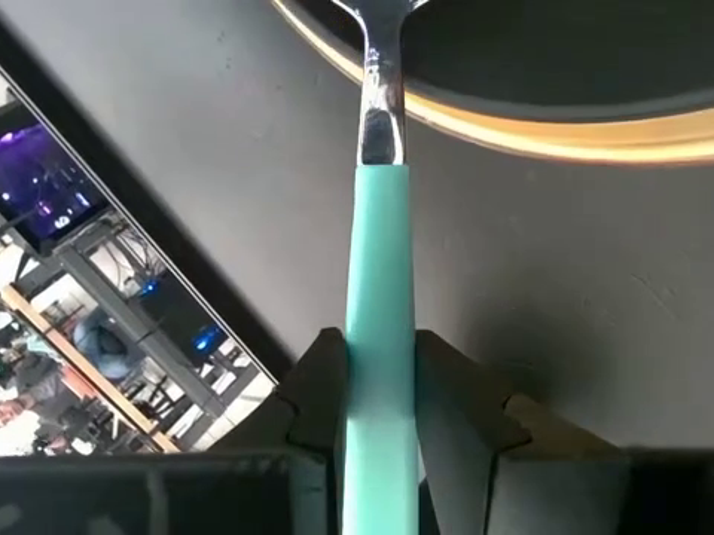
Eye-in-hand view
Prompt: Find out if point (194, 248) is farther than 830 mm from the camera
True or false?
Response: False

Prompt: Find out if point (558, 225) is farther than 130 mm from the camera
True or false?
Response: True

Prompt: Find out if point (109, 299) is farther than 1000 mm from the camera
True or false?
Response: True

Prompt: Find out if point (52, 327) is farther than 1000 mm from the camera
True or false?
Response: True

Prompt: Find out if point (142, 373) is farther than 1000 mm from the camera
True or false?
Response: True

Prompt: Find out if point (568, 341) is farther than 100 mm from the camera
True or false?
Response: True

